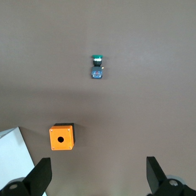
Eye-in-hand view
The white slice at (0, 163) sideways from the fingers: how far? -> 30.4 cm left.
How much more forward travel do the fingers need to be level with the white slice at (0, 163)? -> 28.8 cm.
